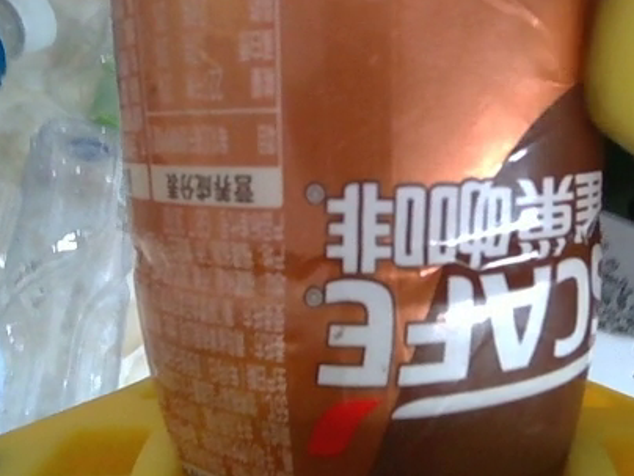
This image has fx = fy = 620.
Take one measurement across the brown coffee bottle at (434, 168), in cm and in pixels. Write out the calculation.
True size ≈ 5.2 cm
Edge pixels: (127, 168), (601, 168)
Size in the image = 601 - 127 = 474 px
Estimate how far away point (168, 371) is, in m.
0.068
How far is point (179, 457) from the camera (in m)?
0.064
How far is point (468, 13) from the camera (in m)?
0.057
